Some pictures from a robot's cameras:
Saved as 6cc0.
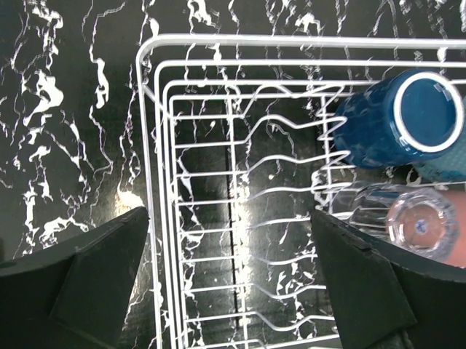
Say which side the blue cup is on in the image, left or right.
right
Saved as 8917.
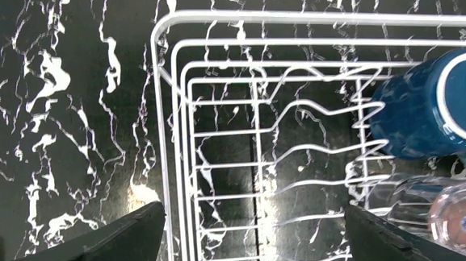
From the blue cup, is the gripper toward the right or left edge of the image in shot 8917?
left
